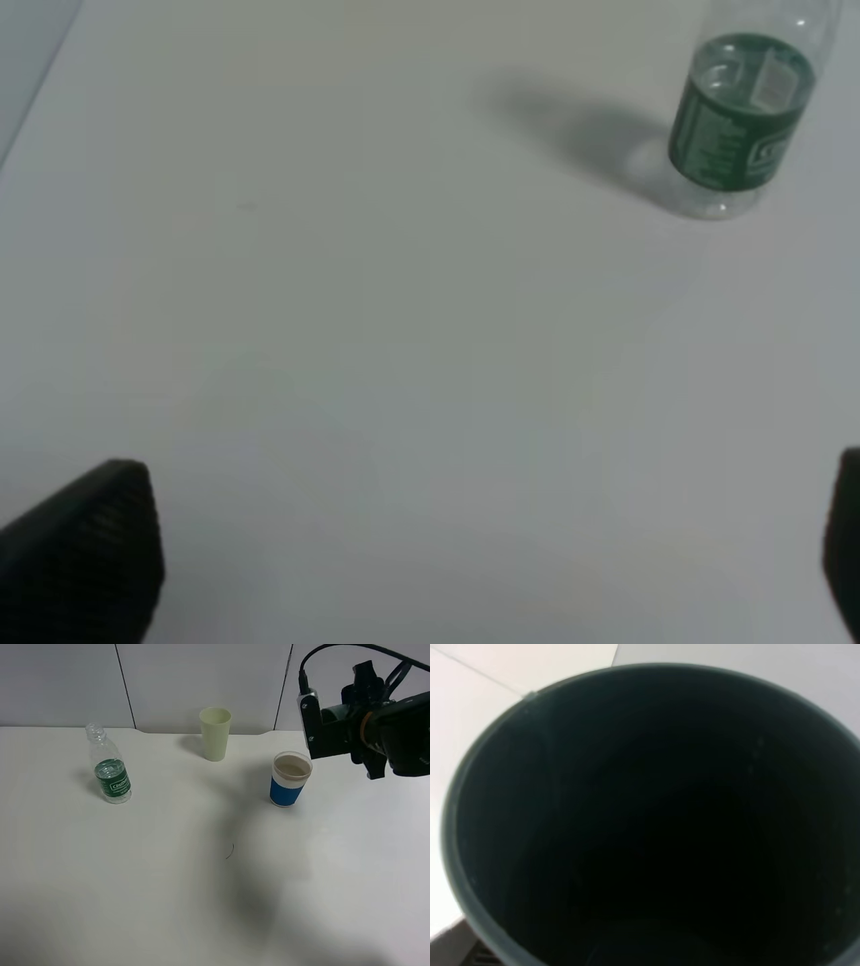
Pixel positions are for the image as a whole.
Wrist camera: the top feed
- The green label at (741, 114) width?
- approximately 2.2 in
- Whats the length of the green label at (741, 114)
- approximately 3.1 in
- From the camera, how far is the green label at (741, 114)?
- approximately 15.3 in
